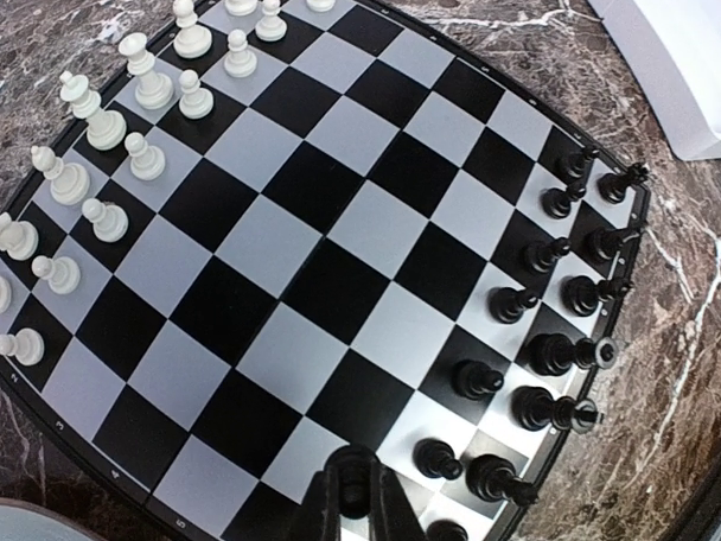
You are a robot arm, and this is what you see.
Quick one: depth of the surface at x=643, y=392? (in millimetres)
The camera is 188 millimetres from the surface at x=643, y=392.
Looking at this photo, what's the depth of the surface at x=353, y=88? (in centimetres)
Its depth is about 18.1 centimetres.
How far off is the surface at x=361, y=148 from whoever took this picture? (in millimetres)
Looks like 174 millimetres.
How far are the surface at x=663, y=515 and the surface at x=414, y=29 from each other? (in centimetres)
Somewhere around 32.9 centimetres.
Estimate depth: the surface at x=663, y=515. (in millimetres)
Around 174 millimetres.
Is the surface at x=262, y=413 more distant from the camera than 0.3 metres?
no
